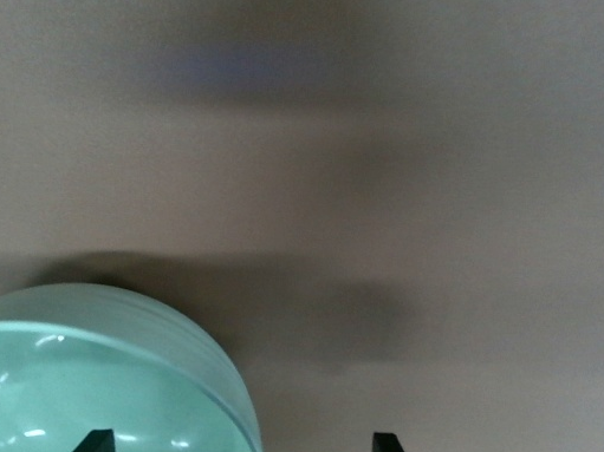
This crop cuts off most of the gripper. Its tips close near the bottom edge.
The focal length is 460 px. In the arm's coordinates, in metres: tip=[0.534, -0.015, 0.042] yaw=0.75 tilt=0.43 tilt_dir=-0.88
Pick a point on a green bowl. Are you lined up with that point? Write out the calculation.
Green bowl: pixel (45, 365)
Spot straight below the gripper: (255, 358)
Error right in the picture ≈ -0.091 m
Error up in the picture ≈ 0.002 m
Picture right, in the arm's axes = (cos(yaw), sin(yaw)) = (cos(0.75), sin(0.75)) = (0.732, 0.682)
Picture up, in the arm's axes = (-sin(yaw), cos(yaw)) = (-0.682, 0.732)
Move = error right × picture right + error up × picture up = -0.091 × (0.732, 0.682) + 0.002 × (-0.682, 0.732) = (-0.068, -0.061) m
Target = tip + move = (0.534, -0.015) + (-0.068, -0.061) = (0.466, -0.076) m
Distance to move = √((-0.068)² + (-0.061)²) = 0.091 m
Lined up (within 0.02 m)? 0.091 ≥ 0.02, so no
